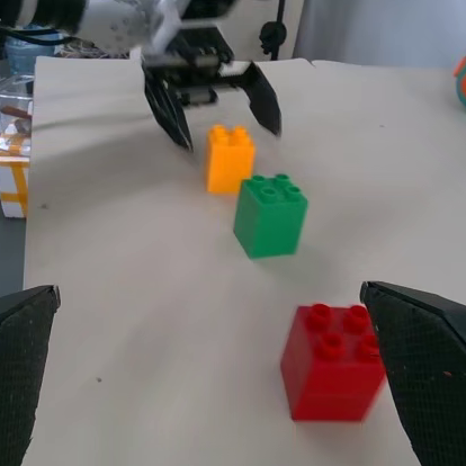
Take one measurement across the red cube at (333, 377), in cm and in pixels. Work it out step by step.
Actual size ≈ 4.8 cm
Endpoints: (333, 306), (333, 420)
Size in the image = 420 - 306 = 114 px
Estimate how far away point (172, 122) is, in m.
0.36
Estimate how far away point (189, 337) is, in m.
0.23
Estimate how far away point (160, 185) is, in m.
0.35
